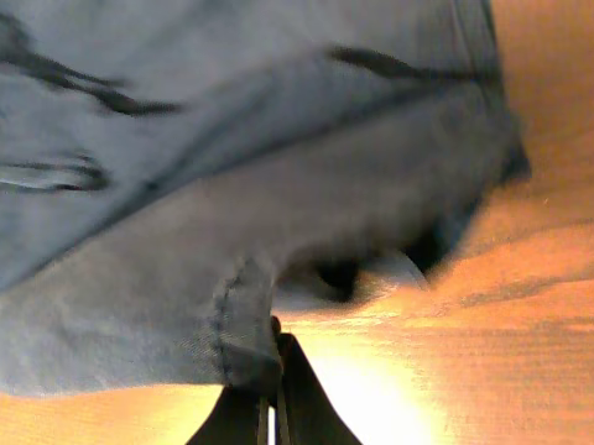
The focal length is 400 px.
Tell me the distance from the camera to the spot at pixel (x=431, y=324). Answer in a sentence.
=> By my estimate, the spot at pixel (x=431, y=324) is 0.217 m from the camera.
Tell me the distance from the camera to the spot at pixel (x=387, y=173). Answer in a sentence.
=> By my estimate, the spot at pixel (x=387, y=173) is 0.219 m from the camera.
Tell me the distance from the camera to the spot at pixel (x=526, y=76). Answer in a sentence.
=> By my estimate, the spot at pixel (x=526, y=76) is 0.214 m from the camera.
Tell me the distance from the camera to the spot at pixel (x=561, y=118). Answer in a sentence.
=> By my estimate, the spot at pixel (x=561, y=118) is 0.206 m from the camera.
